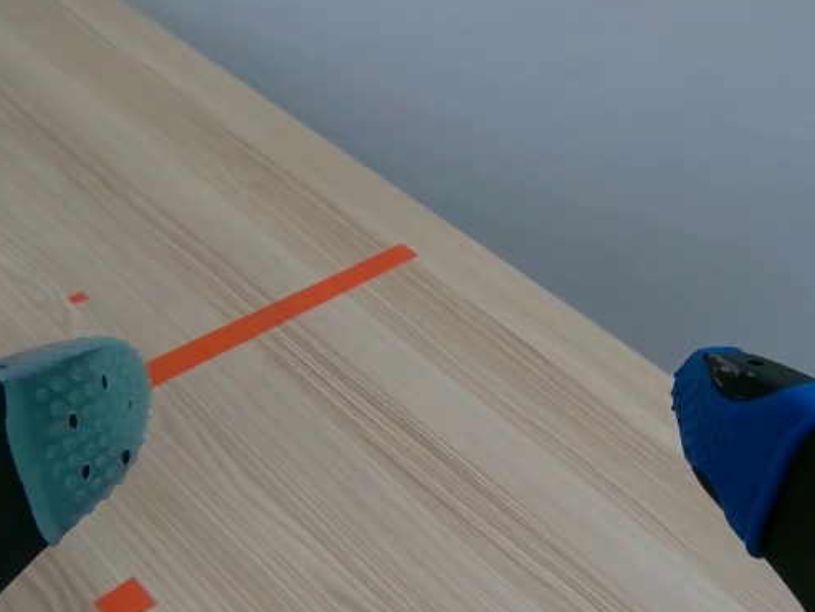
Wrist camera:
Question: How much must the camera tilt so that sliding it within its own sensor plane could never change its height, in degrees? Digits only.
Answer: 49

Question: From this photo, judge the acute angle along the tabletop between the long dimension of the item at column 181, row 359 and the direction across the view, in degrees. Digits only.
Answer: 47

